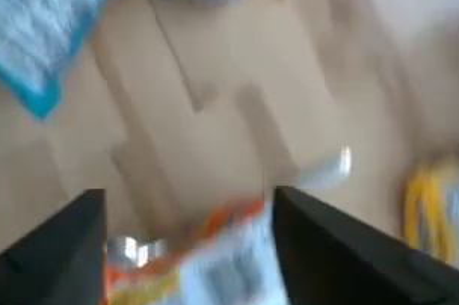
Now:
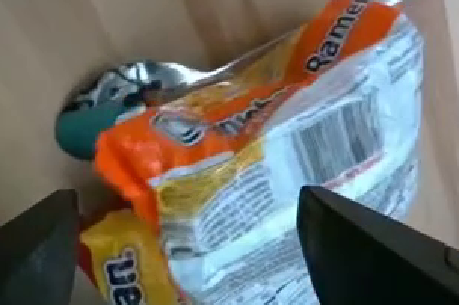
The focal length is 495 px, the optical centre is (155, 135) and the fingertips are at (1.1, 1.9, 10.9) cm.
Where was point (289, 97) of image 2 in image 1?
[199, 248]
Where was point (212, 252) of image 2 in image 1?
out of view
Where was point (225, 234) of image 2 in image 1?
out of view
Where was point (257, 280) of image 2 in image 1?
out of view
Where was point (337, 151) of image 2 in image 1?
[233, 286]
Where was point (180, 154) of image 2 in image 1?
[124, 278]
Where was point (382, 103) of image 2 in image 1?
[261, 254]
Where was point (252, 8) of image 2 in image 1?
[177, 203]
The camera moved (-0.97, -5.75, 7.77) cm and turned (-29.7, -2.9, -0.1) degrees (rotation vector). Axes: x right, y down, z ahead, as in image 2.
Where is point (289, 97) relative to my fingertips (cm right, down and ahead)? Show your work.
Same point in image 1: (199, 248)
Lens distortion: small
Without the rotation = (199, 248) rotated by (29.7, 2.9, 0.1) degrees = (226, -15)
Parallax in y = -15 - 97 = -112 px
Pixels from centre = -15 - 135 = -150 px
Depth = (focal length * move down - pixels from centre * move ahead) / parallax = (495 * (-5.75) - (-150) * 7.77) / (-112) = (-2846.25 - (-1165.5)) / (-112) = -1680.75 / (-112) = 15.0 cm
Right of the camera = (x - centre x) * depth / focal length = (289 - 155) * 15.0 / 495 = 4.1 cm
Down from the camera = (y - centre y) * depth / focal length = (97 - 135) * 15.0 / 495 = -1.2 cm
From the fingertips = (right, down, depth) - fingertips = (4.1, -1.2, 15.0) - (1.1, 1.9, 10.9) = (3.0, -3.1, 4.1) cm
Between the fingers? no
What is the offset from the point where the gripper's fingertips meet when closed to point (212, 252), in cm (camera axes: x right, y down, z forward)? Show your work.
Same point in image 1: out of view, so can't triangulate
Depth by eye ≈ 15.6 cm
Right of the camera = (x - centre x) * depth / focal length = (212 - 155) * 15.6 / 495 = 1.8 cm
Down from the camera = (y - centre y) * depth / focal length = (252 - 135) * 15.6 / 495 = 3.7 cm
From the fingertips = (right, down, depth) - fingertips = (1.8, 3.7, 15.6) - (1.1, 1.9, 10.9) = (0.7, 1.8, 4.7) cm
Between the fingers? no
